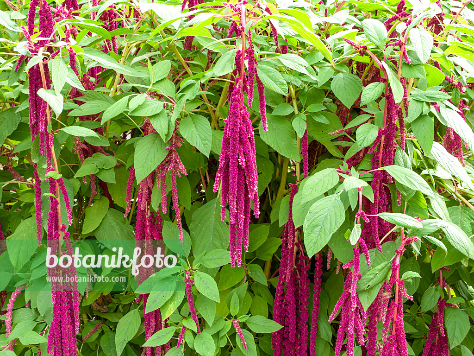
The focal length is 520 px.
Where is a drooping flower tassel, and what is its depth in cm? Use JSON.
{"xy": [238, 175], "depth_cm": 89.0}
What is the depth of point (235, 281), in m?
1.213
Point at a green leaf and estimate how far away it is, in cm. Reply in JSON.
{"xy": [322, 222], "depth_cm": 94.8}
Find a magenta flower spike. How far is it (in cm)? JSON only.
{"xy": [191, 298], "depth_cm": 111.0}
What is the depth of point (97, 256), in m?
1.284
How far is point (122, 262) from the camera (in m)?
1.275
